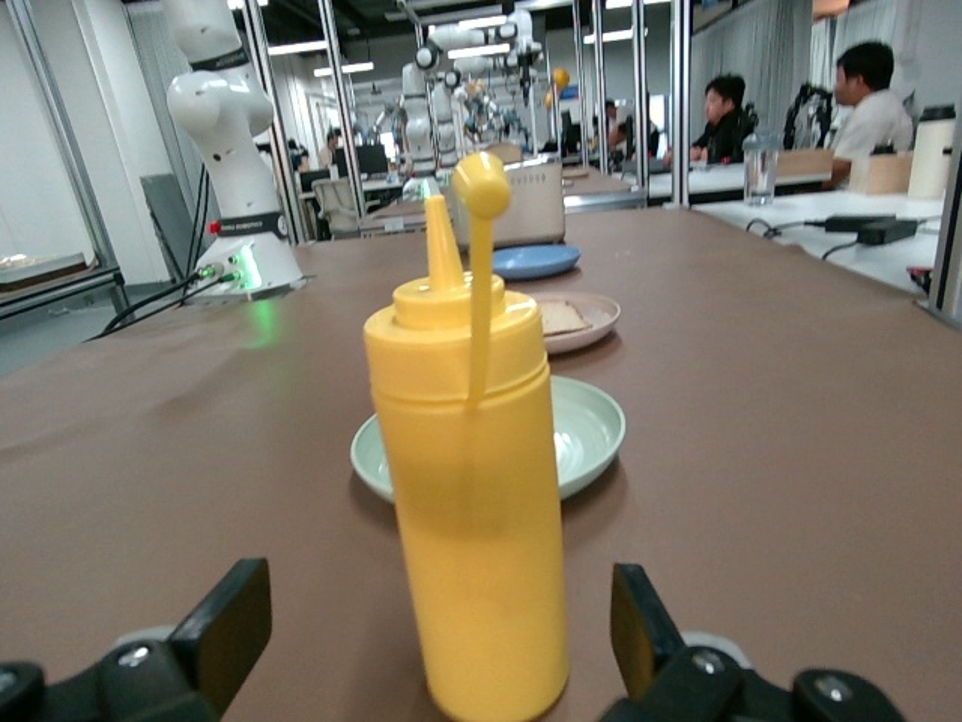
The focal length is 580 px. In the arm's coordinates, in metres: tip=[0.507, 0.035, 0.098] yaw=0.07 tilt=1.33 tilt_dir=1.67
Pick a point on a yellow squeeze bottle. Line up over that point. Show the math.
Yellow squeeze bottle: pixel (474, 497)
Spot straight below the gripper: below the image
Offset right in the image ≈ 0.009 m
Offset up in the image ≈ 0.028 m
Image right, in the arm's axes = (cos(yaw), sin(yaw)) = (cos(0.07), sin(0.07)) = (0.998, 0.070)
Image up, in the arm's axes = (-sin(yaw), cos(yaw)) = (-0.070, 0.998)
Move = offset right × image right + offset up × image up = 0.009 × (0.998, 0.070) + 0.028 × (-0.070, 0.998) = (0.007, 0.029) m
Target = tip + move = (0.507, 0.035) + (0.007, 0.029) = (0.514, 0.064) m
Distance to move = √(0.007² + 0.029²) = 0.030 m
Already lined up (within 0.02 m)? 0.030 ≥ 0.02, so no
